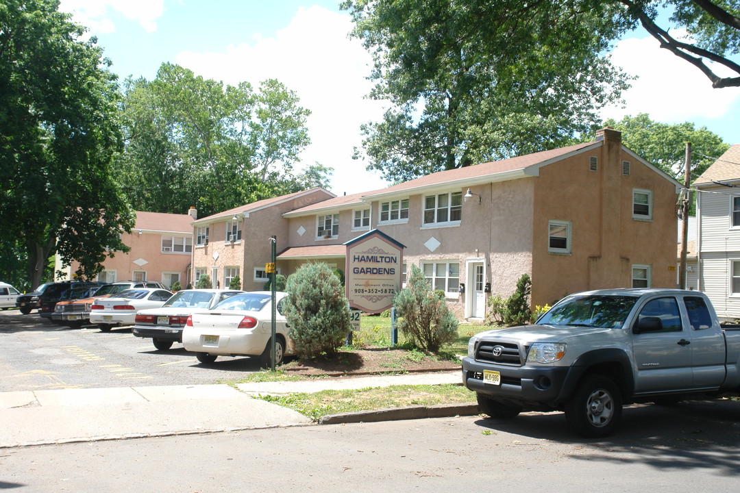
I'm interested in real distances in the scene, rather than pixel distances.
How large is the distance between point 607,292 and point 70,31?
27.6 m

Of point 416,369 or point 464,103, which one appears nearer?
point 416,369

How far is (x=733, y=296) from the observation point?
89.5ft

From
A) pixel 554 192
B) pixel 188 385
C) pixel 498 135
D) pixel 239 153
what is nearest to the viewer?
pixel 188 385

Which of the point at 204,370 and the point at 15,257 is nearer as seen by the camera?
the point at 204,370

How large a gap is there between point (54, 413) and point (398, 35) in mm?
11643

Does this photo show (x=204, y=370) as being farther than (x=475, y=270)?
No

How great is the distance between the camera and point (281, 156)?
6097 cm

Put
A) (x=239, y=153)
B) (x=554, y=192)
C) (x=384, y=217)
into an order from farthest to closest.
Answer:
(x=239, y=153)
(x=384, y=217)
(x=554, y=192)

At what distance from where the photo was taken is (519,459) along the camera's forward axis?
6.57m

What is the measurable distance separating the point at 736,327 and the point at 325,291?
6.72 meters

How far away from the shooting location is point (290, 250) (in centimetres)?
3656

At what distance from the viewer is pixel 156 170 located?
192ft

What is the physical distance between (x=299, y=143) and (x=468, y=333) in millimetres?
44761

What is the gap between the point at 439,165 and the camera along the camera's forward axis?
42.2m

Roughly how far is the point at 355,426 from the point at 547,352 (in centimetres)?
261

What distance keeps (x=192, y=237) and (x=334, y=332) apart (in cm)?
3739

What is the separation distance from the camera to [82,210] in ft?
106

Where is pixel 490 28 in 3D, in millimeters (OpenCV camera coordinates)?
(2783, -5023, 14391)

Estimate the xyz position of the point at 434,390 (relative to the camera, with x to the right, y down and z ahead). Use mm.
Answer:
(1026, 2285, 9906)

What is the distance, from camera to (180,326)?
46.5 ft

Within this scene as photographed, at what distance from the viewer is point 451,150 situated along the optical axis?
1617 inches

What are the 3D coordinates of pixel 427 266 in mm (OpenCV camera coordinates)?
(2402, 820, 26250)
